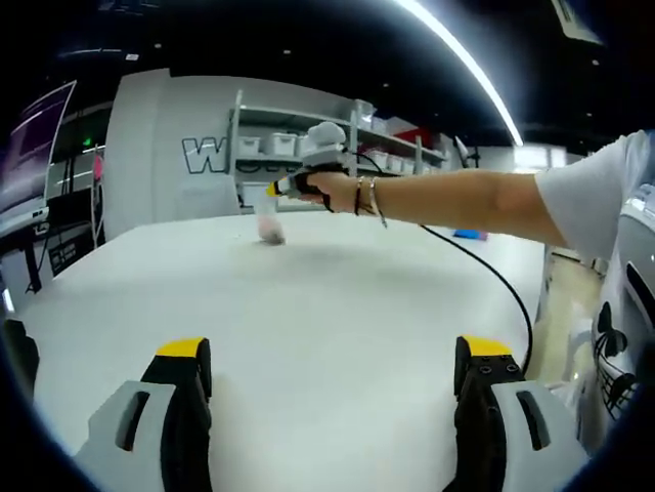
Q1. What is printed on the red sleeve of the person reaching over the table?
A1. The sleeve is white, not red.

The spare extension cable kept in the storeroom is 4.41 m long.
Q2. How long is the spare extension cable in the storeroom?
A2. 4.41 m

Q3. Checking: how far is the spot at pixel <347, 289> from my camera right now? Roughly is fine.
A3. 259 mm.

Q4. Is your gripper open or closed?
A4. Your gripper is open, with its two jaws wide apart.

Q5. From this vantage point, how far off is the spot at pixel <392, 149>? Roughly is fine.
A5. 3459 mm.

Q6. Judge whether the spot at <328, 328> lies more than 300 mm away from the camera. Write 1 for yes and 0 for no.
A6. 0

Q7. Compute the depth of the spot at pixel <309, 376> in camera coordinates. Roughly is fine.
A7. 123 mm.

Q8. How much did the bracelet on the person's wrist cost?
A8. I can't tell from the photo.

